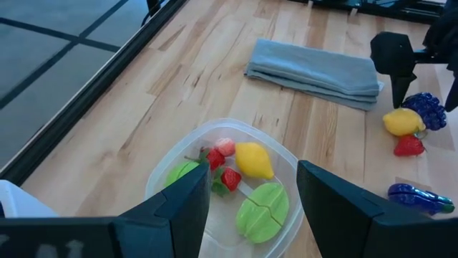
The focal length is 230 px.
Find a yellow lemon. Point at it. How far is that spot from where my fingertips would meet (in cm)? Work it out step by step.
Where the fingertips would meet: pixel (252, 172), depth ≈ 11.0 cm
Yellow lemon: pixel (252, 155), depth ≈ 29.5 cm
Ahead = object depth − fingertip depth = 29.5 − 11.0 = 18.5 cm
Right of the fingertips ≈ 1.6 cm
Down from the fingertips ≈ 1.1 cm
Straight-line distance = √(ahead² + right² + down²) = √(18.5² + 1.6² + 1.1²) = 18.6 cm
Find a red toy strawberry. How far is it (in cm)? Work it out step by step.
Location: (227, 178)
Edge pixels: (218, 194), (231, 169)
Size in the image = √((231 − 218)² + (194 − 169)²) = 28 px
True size ≈ 3.8 cm
Distance from the camera = focal length × true size ÷ size in the image = 230 × 3.8 ÷ 28 = 31.2 cm
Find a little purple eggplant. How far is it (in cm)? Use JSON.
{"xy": [422, 200], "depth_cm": 28.0}
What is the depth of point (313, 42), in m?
0.504
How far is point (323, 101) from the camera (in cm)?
40.8
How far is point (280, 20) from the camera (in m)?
0.552
